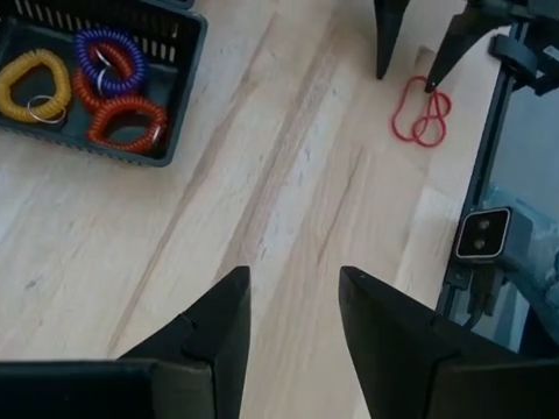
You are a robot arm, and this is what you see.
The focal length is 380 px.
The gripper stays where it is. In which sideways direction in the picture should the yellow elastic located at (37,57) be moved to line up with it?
right
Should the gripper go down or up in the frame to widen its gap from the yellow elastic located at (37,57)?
down
